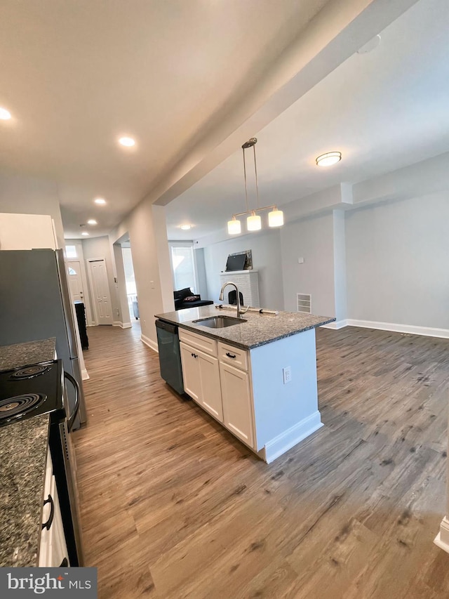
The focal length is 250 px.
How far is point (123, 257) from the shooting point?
7.68m

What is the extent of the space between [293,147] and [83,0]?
7.39ft

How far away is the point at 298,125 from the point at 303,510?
10.1ft

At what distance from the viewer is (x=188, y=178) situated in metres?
2.89

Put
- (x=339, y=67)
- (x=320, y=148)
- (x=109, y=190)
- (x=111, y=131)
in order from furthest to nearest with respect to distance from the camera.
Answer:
(x=109, y=190)
(x=320, y=148)
(x=111, y=131)
(x=339, y=67)

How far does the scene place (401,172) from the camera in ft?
12.8

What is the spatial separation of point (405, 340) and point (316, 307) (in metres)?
1.71

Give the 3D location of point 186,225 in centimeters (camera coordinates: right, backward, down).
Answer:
(-101, -673, -199)

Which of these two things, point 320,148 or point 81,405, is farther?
point 320,148

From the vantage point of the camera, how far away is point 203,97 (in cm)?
191

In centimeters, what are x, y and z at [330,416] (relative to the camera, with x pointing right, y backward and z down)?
(97, -230, 107)

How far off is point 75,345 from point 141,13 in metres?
2.52

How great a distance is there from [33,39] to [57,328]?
198 cm

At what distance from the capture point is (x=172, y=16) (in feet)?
4.30

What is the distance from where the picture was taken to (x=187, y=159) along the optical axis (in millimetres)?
2713

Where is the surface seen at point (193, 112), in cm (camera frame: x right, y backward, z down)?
(-26, -207, -154)

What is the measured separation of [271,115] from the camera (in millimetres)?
1849

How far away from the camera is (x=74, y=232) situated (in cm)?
660

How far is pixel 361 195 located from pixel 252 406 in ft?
14.1

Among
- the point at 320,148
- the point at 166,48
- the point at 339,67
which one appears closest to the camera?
the point at 166,48

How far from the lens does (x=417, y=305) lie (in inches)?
170

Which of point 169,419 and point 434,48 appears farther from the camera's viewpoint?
point 169,419

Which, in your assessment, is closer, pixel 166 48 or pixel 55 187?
pixel 166 48
